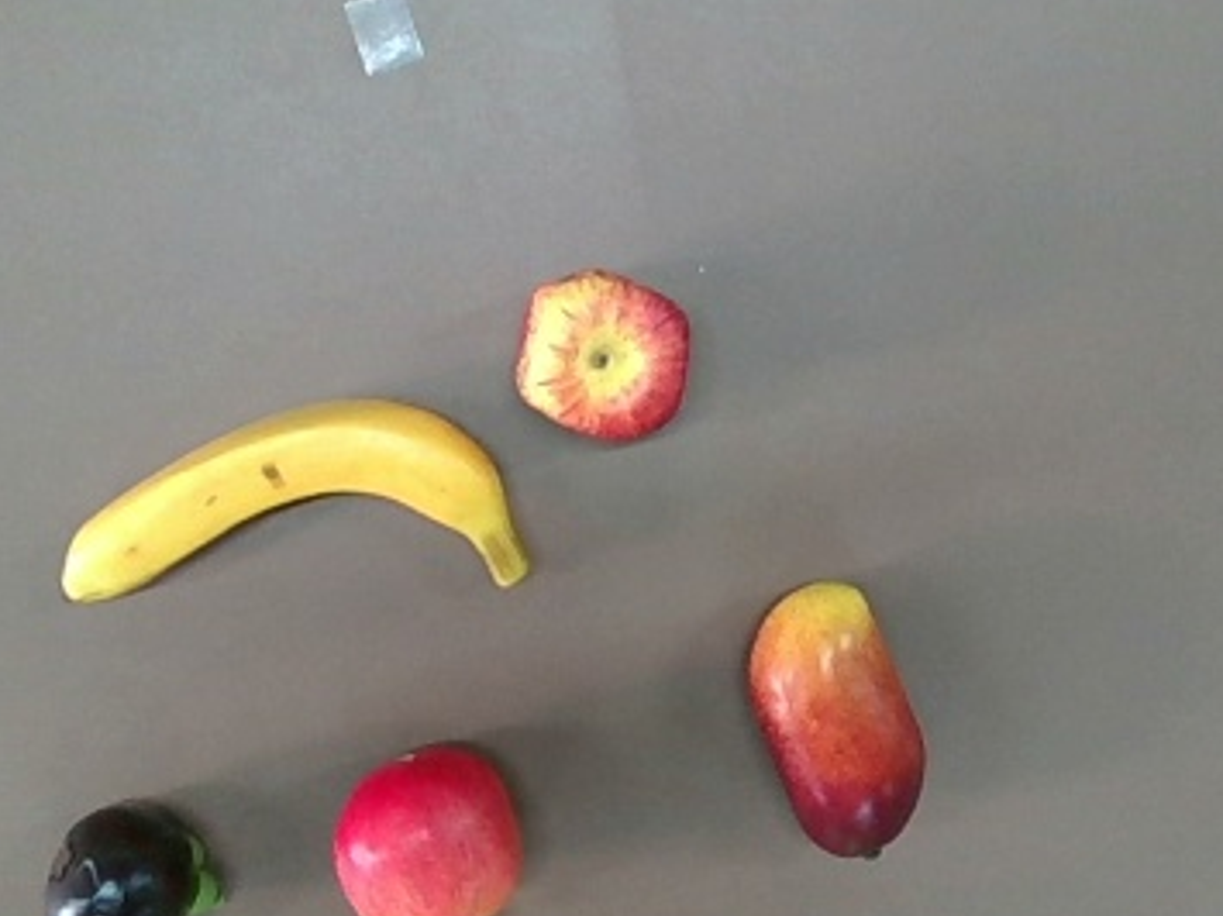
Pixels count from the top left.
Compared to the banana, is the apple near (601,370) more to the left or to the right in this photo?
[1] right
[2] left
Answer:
1
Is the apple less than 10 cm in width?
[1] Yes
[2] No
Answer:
1
